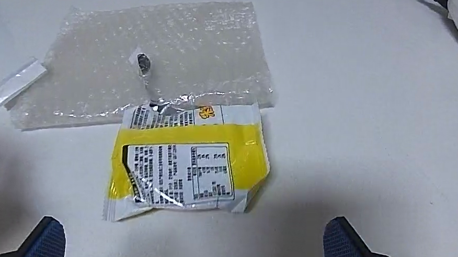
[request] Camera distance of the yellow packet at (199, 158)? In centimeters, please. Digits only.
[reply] 19.3
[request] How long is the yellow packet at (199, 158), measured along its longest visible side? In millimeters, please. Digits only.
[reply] 95
